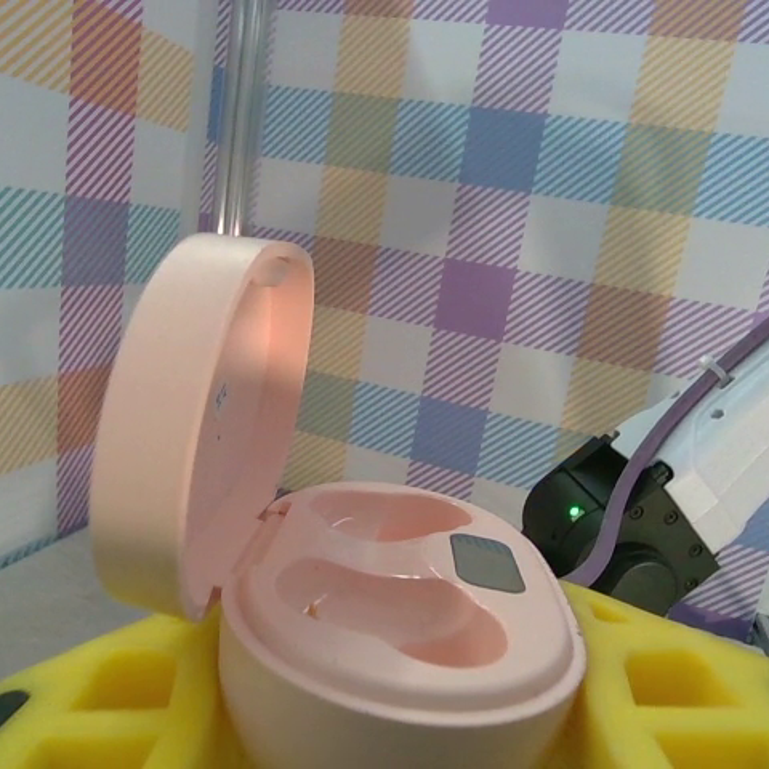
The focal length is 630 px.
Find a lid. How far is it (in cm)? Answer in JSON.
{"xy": [202, 396], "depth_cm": 5.4}
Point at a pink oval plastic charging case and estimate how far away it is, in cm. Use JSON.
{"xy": [398, 632], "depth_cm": 6.8}
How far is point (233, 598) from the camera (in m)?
0.066
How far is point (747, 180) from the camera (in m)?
0.662
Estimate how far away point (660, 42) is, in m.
0.665
